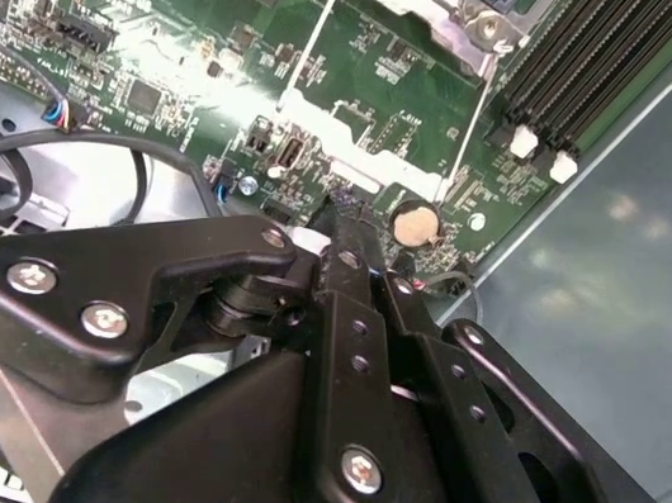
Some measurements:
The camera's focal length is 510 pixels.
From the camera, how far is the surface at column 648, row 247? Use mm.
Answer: 192
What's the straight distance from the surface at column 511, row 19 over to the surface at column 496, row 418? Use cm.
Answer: 14.5
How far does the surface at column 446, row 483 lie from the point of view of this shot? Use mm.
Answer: 77
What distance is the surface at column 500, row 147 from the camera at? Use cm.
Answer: 20.6
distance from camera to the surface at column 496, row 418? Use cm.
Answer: 8.8
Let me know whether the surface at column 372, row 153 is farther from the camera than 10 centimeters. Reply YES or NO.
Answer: YES
